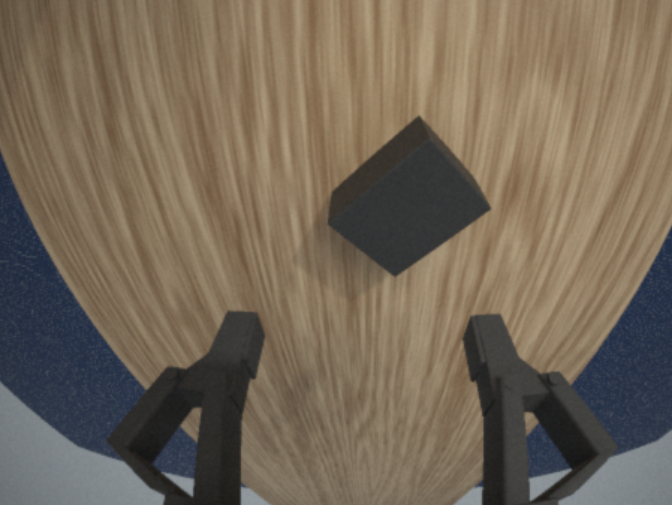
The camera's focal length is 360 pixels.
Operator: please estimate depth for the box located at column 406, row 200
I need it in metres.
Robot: Looks like 0.162 metres.
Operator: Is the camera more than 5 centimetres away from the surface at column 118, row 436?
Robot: Yes.
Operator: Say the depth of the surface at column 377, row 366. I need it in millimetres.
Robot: Roughly 312 millimetres from the viewpoint.
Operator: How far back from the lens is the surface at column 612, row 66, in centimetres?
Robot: That's 13.3 centimetres.
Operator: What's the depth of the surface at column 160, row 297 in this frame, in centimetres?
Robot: The surface at column 160, row 297 sits about 27.0 centimetres away.
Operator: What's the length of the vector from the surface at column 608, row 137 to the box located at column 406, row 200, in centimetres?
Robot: Around 13.6 centimetres, point to point.
